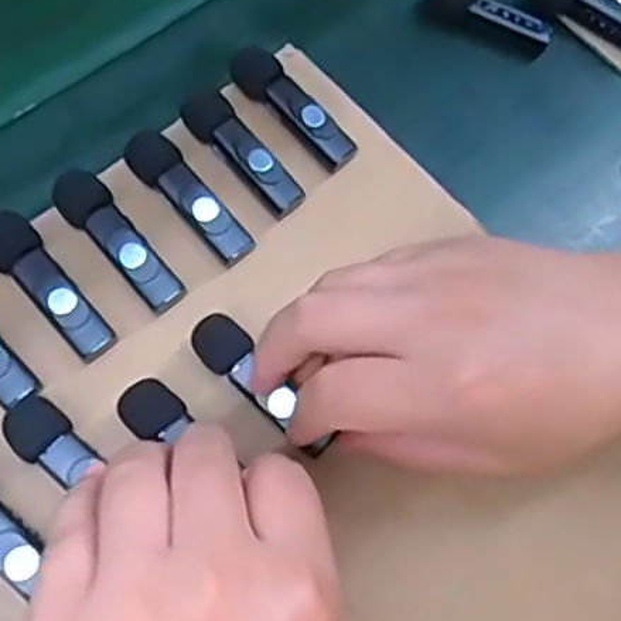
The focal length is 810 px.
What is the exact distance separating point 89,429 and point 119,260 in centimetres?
6.3

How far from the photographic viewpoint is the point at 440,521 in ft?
1.02

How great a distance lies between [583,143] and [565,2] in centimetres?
7.5

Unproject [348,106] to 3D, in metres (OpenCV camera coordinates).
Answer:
(0.017, -0.091, 0.359)

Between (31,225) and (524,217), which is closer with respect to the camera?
(31,225)

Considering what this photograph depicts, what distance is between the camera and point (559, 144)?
0.40m

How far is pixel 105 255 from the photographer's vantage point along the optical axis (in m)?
0.31

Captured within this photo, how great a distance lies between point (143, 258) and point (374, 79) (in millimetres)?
160

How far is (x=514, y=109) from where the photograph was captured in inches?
15.98

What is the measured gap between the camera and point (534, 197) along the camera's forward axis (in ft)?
1.30

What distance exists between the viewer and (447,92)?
0.41 metres

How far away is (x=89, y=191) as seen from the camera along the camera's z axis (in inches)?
12.59

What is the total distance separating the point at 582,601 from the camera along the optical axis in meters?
0.31

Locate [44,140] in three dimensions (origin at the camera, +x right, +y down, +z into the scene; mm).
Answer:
(-119, -77, 369)

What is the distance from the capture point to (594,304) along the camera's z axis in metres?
0.26

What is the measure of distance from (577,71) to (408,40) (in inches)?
3.59

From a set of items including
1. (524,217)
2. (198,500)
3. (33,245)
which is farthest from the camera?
(524,217)

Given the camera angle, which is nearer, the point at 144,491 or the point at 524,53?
the point at 144,491

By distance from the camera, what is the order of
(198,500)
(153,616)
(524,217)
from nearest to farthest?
(153,616), (198,500), (524,217)

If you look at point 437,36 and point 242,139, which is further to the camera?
point 437,36

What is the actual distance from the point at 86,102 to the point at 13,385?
0.492 ft

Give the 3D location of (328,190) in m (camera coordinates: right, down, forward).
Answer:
(0.008, -0.051, 0.343)

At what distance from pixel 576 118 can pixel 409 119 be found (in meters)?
0.09
